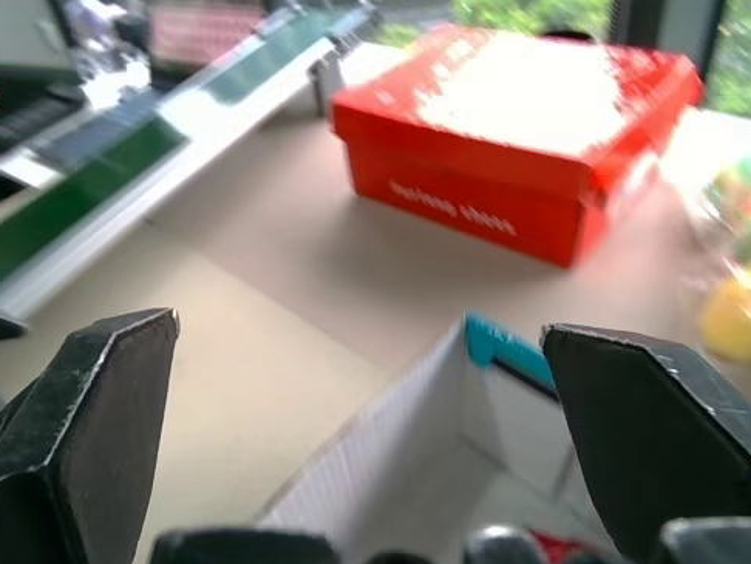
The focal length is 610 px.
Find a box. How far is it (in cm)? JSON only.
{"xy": [515, 139], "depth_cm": 37.6}
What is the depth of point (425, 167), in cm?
44.4
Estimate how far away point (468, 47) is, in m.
0.506
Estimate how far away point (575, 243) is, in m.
0.386
